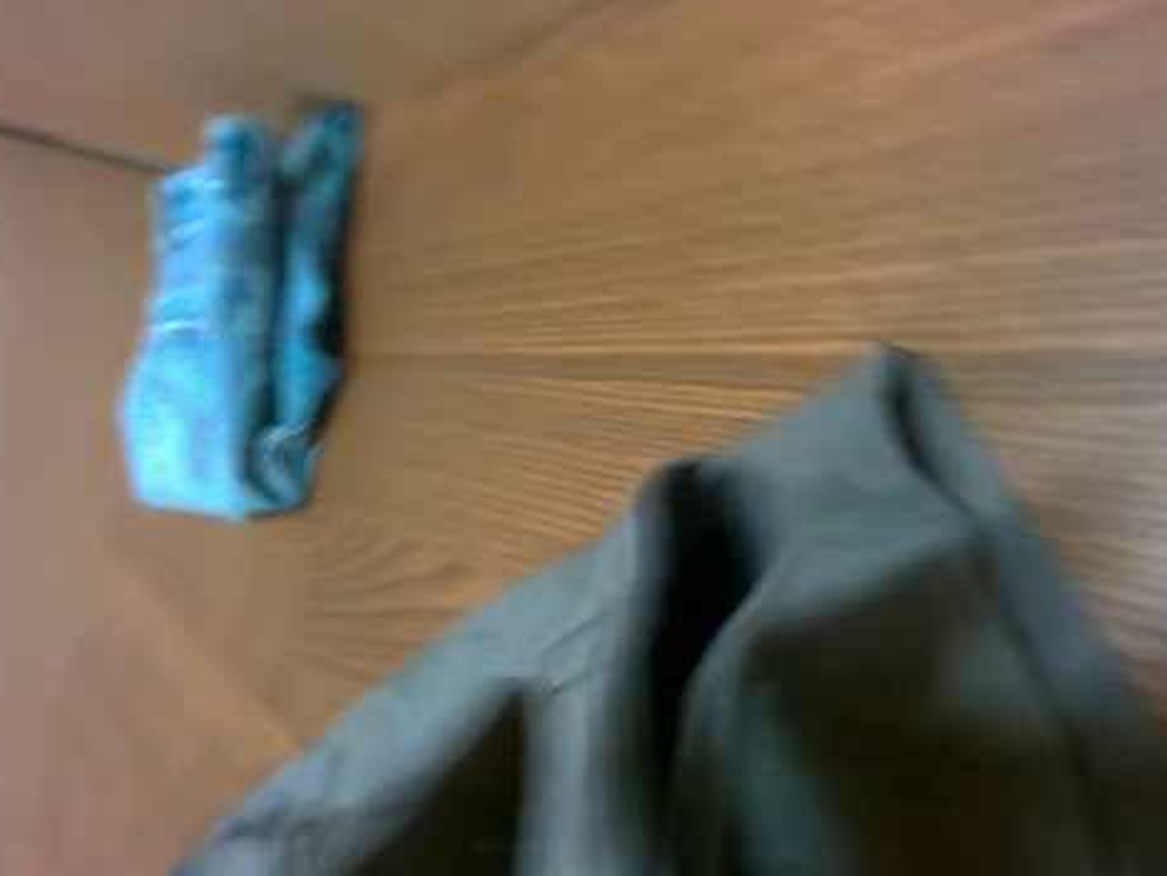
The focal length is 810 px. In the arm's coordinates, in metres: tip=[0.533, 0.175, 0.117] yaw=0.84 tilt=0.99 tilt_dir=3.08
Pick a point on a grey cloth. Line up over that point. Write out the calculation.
Grey cloth: at (795, 688)
Going straight down, the gripper lands at: (999, 698)
Error right in the picture ≈ -0.040 m
Error up in the picture ≈ 0.001 m
Picture right, in the arm's axes = (cos(yaw), sin(yaw)) = (cos(0.84), sin(0.84)) = (0.667, 0.745)
Picture up, in the arm's axes = (-sin(yaw), cos(yaw)) = (-0.745, 0.667)
Move = error right * picture right + error up * picture up = -0.040 * (0.667, 0.745) + 0.001 * (-0.745, 0.667) = (-0.027, -0.029) m
New position = tip + move = (0.533, 0.175) + (-0.027, -0.029) = (0.506, 0.146) m
Length of the move = sqrt((-0.027)^2 + (-0.029)^2) = 0.040 m
Lined up already (within 0.02 m)? 0.040 >= 0.02, so no
